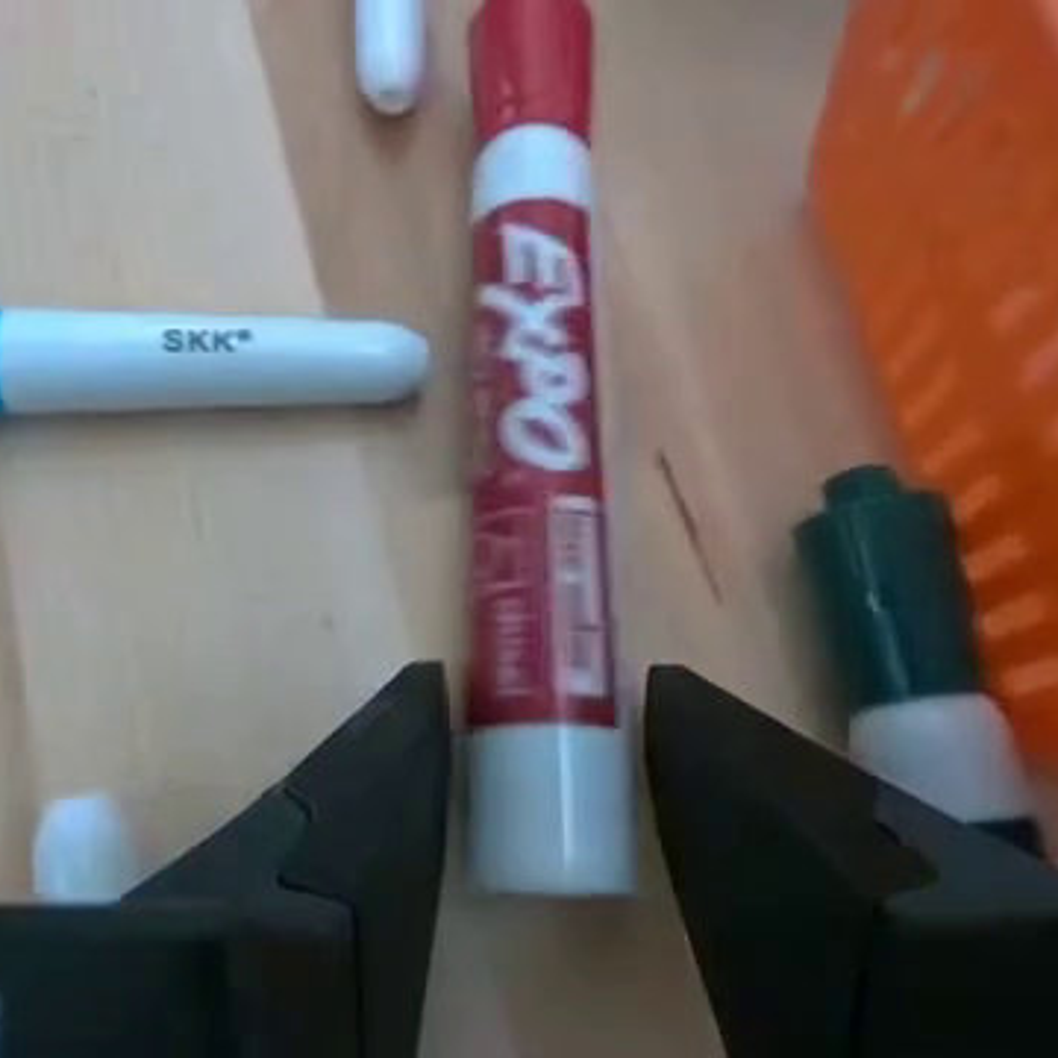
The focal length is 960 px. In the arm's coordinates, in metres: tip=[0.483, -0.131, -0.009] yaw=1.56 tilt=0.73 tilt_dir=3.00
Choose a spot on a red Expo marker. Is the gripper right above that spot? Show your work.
Red Expo marker: at (539, 442)
Spot straight below the gripper: (544, 694)
Error right in the picture ≈ -0.002 m
Error up in the picture ≈ 0.025 m
Picture right, in the arm's axes = (cos(yaw), sin(yaw)) = (cos(1.56), sin(1.56)) = (0.011, 1.000)
Picture up, in the arm's axes = (-sin(yaw), cos(yaw)) = (-1.000, 0.011)
Move = error right · picture right + error up · picture up = -0.002 · (0.011, 1.000) + 0.025 · (-1.000, 0.011) = (-0.025, -0.002) m
Target = tip + move = (0.483, -0.131) + (-0.025, -0.002) = (0.458, -0.133) m
Length of the move = √((-0.025)² + (-0.002)²) = 0.025 m
Lined up (within 0.02 m)? 0.025 ≥ 0.02, so no
